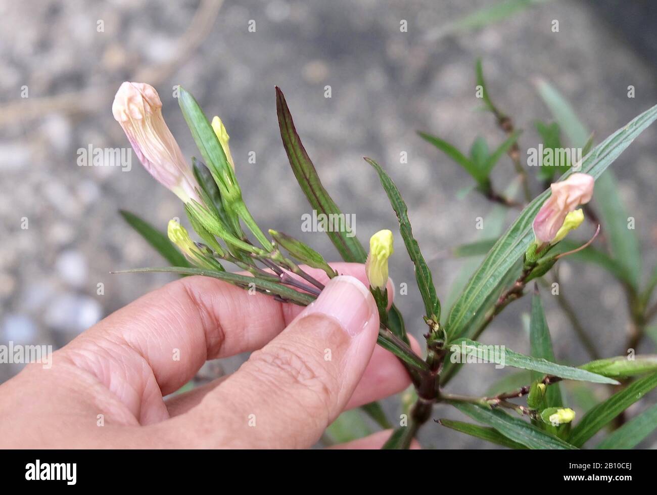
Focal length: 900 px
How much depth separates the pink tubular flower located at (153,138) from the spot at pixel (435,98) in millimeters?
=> roughly 216 millimetres
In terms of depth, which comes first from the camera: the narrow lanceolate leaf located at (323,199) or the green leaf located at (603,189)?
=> the narrow lanceolate leaf
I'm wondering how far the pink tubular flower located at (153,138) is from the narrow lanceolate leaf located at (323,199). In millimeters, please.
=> roughly 43 millimetres
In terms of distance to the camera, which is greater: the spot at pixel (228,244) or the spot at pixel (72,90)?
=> the spot at pixel (72,90)
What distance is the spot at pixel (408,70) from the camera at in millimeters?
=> roughly 437 millimetres
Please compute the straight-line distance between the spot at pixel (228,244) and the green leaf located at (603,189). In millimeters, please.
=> roughly 148 millimetres
